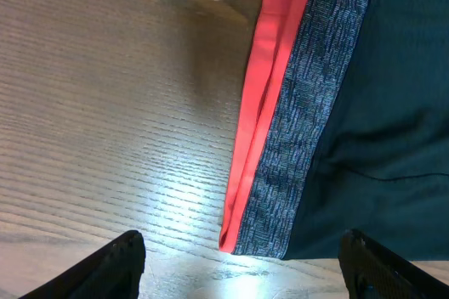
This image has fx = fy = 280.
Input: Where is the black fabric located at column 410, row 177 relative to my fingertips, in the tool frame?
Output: 5.2 inches right, 1.7 inches down, 4.4 inches forward
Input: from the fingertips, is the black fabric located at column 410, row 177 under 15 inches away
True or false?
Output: true
